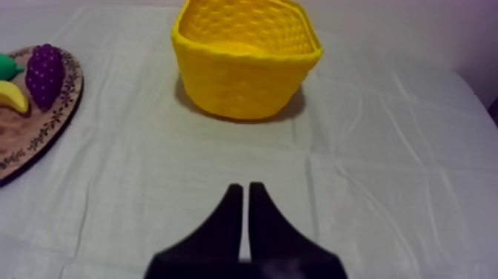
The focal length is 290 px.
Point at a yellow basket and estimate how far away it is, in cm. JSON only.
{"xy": [242, 75], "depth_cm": 30.3}
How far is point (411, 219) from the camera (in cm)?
31.2
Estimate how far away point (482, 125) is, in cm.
50.5
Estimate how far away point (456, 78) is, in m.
0.635
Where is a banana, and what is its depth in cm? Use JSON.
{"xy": [12, 99], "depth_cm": 28.5}
